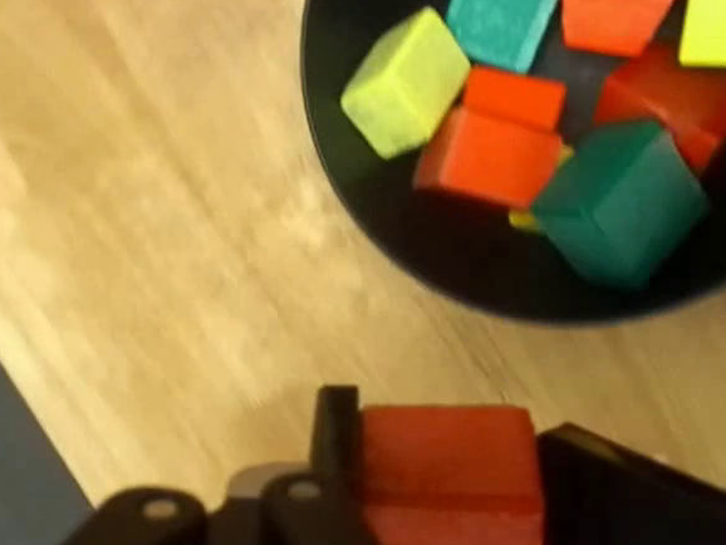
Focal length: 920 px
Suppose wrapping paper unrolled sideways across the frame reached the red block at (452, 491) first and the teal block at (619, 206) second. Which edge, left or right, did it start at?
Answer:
left
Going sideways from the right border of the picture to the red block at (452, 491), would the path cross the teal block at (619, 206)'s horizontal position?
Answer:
yes
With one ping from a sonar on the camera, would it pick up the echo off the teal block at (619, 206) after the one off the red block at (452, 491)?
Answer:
yes
